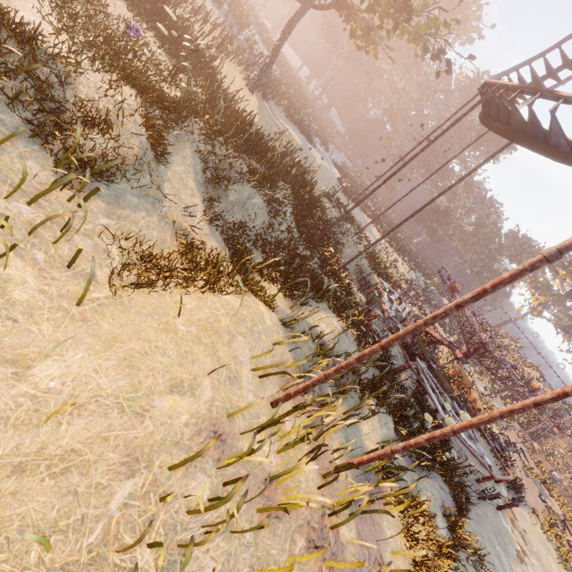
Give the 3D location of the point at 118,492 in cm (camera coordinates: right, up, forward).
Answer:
(-191, -234, 325)

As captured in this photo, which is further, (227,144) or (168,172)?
(227,144)

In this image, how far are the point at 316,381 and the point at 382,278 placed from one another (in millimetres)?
16348

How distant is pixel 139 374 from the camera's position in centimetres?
428

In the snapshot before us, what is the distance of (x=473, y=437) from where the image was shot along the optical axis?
13.1 meters

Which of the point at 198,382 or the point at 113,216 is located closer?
the point at 198,382

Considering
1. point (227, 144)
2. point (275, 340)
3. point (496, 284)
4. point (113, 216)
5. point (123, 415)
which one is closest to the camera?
point (123, 415)

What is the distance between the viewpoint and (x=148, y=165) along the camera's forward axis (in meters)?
7.52

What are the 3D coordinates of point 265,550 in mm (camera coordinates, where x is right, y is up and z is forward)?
(-294, -3867, 4188)

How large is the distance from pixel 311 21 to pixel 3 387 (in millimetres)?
102589

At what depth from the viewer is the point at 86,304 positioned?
4.85 metres

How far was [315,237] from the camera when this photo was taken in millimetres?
16141

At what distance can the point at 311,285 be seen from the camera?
1210 centimetres

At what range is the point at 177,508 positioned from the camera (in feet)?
11.6

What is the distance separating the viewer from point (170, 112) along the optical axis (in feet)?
27.6

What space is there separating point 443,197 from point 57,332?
78.0 meters

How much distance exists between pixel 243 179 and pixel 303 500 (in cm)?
945

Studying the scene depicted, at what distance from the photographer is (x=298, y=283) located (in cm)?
1163

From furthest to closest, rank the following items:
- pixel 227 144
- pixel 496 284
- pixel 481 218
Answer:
pixel 481 218 > pixel 227 144 > pixel 496 284

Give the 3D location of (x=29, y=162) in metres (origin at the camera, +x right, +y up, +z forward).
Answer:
(-4.60, 2.21, 5.12)

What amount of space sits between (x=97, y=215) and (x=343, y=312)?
979cm

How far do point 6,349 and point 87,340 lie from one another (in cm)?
89

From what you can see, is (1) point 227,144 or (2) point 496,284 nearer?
(2) point 496,284
